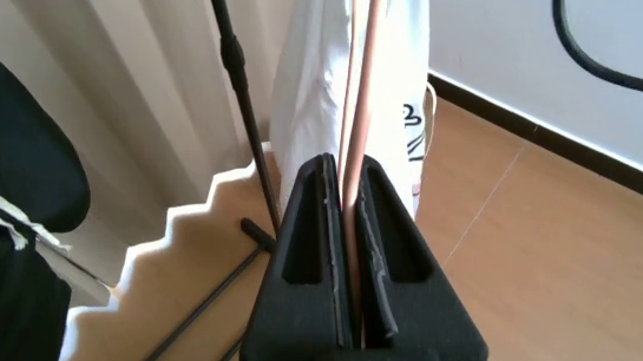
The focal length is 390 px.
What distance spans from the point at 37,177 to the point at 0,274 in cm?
11.8

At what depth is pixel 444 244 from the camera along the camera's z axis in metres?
1.28

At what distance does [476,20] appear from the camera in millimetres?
1272

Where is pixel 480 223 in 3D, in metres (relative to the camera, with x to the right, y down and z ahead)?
(0.547, 0.149, 1.319)

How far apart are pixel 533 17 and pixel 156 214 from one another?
133.0 cm

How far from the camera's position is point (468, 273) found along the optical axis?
121.8cm

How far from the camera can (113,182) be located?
40.93 inches

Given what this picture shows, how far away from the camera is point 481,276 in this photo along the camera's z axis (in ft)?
3.96

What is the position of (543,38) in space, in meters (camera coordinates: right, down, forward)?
(0.674, -0.433, 1.167)

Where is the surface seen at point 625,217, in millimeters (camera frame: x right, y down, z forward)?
(1029, 126, 1296)

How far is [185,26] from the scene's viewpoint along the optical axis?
0.92 m

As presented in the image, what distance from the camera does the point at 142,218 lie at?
1.20 m

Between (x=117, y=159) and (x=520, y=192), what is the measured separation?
52.18 inches

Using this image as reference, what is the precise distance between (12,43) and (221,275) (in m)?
0.83

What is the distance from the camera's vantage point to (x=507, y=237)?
1282mm

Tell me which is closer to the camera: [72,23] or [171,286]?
[72,23]

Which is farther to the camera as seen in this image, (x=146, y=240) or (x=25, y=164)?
(x=146, y=240)

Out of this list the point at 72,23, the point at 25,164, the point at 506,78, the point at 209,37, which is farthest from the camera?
the point at 506,78

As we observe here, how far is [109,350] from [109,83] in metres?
0.79

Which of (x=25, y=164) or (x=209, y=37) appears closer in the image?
(x=25, y=164)

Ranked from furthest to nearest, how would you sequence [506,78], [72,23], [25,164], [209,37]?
1. [506,78]
2. [209,37]
3. [72,23]
4. [25,164]

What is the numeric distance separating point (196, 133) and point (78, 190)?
662 millimetres

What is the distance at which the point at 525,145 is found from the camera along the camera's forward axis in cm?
148.9
